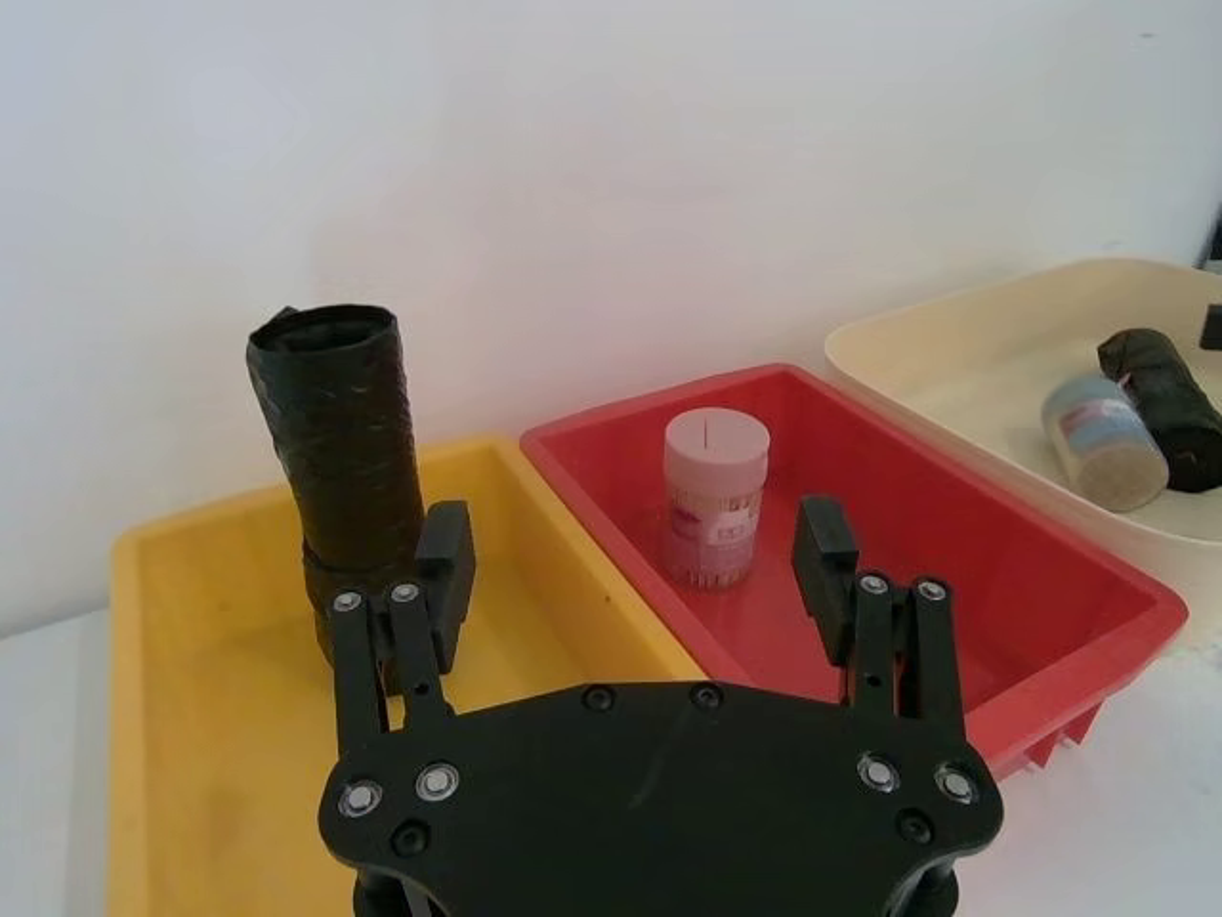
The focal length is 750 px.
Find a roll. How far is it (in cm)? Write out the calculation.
Position in the image: (346, 449)
Opposite edges: (292, 488), (414, 456)
Apparent size = √((414 − 292)² + (488 − 456)²) = 126 px
Real size ≈ 4.4 cm
Distance from the camera = focal length × real size / apparent size = 750 × 4.4 / 126 = 26.2 cm
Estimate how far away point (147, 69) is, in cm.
28.2
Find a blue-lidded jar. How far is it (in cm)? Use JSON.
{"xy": [1102, 436], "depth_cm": 47.2}
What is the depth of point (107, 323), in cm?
32.4
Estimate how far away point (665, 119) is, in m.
0.398
